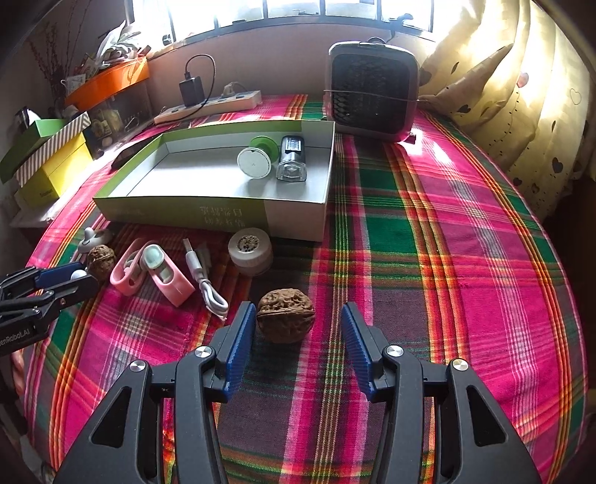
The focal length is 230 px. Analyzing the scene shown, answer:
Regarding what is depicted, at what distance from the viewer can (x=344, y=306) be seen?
11.0 cm

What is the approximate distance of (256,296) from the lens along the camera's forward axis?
137 millimetres

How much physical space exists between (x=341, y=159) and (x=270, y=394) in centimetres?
22.8

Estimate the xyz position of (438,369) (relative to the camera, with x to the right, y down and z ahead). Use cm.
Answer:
(5.4, 4.6, 6.6)

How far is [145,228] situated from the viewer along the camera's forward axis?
0.600 ft

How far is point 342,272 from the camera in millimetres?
144

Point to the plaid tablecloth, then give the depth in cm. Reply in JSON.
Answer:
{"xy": [428, 231], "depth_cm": 16.3}

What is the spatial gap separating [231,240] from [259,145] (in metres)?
0.12

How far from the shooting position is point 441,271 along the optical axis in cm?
13.8

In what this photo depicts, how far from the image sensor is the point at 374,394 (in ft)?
0.21

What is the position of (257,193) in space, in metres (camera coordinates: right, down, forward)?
(-0.035, -0.051, 0.199)

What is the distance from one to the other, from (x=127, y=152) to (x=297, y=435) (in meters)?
0.47

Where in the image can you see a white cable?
(205, 277)

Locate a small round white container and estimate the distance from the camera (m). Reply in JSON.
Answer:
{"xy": [250, 250], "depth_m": 0.136}

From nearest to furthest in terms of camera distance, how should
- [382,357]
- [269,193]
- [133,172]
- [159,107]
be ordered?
[382,357], [269,193], [133,172], [159,107]

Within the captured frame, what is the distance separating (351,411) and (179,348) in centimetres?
10.3

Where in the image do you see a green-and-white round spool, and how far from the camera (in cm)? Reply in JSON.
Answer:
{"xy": [257, 158], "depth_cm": 19.5}

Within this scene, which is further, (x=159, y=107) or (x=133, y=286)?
(x=159, y=107)

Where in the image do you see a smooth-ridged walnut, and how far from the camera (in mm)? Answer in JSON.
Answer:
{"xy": [286, 315], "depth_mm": 106}

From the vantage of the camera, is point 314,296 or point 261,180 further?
point 261,180

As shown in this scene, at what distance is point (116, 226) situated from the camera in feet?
0.63

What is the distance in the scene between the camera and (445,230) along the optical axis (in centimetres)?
16.2
